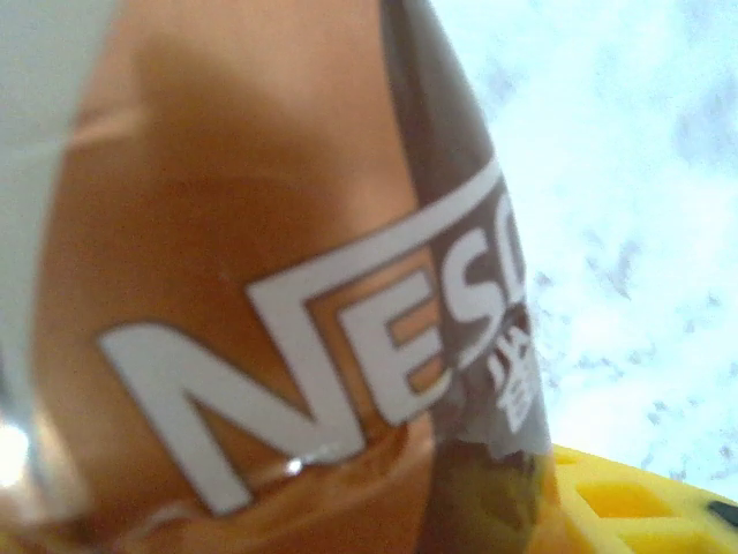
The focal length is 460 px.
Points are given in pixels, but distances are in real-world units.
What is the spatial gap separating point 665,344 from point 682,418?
0.085 feet

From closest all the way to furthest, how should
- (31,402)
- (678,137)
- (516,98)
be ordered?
(31,402)
(678,137)
(516,98)

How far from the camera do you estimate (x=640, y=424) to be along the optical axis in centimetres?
16.5

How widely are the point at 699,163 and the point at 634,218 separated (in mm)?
25

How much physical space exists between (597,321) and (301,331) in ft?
0.503

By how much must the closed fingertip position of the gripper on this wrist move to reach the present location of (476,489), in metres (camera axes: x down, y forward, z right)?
(-0.010, -0.036, 0.013)

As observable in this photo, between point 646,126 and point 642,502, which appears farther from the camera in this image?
point 646,126

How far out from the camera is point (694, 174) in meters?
0.149

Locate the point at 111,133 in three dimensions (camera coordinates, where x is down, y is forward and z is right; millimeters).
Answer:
(-16, 48, -28)

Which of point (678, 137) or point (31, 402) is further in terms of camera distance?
point (678, 137)

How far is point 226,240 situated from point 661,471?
7.11 inches

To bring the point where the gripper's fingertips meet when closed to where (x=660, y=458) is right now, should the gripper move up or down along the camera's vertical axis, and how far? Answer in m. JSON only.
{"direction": "down", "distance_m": 0.028}

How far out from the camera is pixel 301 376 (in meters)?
0.052

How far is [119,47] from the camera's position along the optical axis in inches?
1.92

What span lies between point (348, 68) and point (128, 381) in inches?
1.71

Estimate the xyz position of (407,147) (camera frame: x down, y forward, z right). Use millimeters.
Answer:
(-17, 57, 5)

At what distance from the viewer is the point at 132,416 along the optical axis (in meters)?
0.048

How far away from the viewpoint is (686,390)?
6.12 inches

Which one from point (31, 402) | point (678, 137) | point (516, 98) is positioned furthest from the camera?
point (516, 98)

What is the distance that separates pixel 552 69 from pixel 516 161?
36 mm

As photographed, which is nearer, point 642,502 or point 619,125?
point 642,502

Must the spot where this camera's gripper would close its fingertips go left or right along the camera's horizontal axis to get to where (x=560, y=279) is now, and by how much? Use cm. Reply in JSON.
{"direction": "right", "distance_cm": 7.6}

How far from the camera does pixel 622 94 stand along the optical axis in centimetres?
16.1

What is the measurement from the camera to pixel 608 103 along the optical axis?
0.538 feet

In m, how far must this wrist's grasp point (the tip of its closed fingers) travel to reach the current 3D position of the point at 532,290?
0.119

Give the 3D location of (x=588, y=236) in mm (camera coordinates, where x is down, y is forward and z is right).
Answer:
(-17, 172, 84)

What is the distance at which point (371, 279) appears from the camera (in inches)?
2.14
